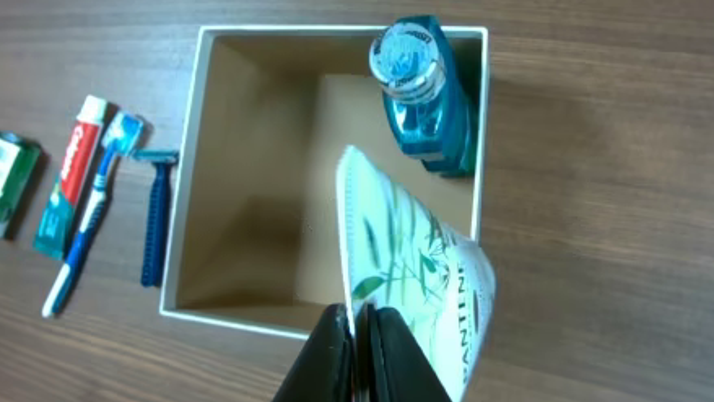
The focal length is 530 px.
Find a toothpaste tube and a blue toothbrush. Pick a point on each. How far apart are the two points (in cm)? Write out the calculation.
Toothpaste tube: pixel (60, 209), depth ~ 45.3 cm
Blue toothbrush: pixel (126, 126), depth ~ 45.5 cm
Difference in the image plane ~ 9.1 cm
Depth difference = 45.5 - 45.3 = 0.2 cm
Total distance = sqrt(difference in the image plane**2 + depth difference**2) = sqrt(9.1**2 + 0.2**2) = 9.1 cm
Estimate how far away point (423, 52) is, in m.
0.232
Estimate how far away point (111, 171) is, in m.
0.463
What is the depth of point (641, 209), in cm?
36.1
